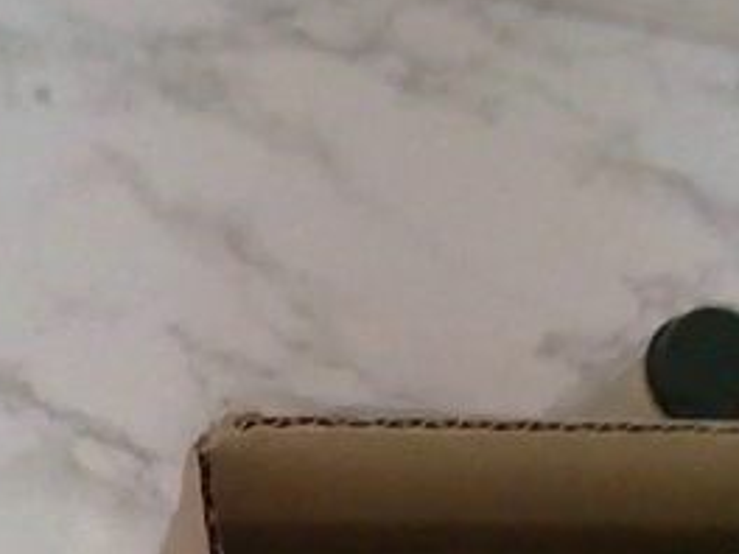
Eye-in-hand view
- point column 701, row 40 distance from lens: 548 millimeters.
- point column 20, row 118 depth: 453 millimeters.
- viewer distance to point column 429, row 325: 460 millimeters.
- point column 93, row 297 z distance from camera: 431 millimeters.
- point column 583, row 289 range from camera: 483 millimeters.
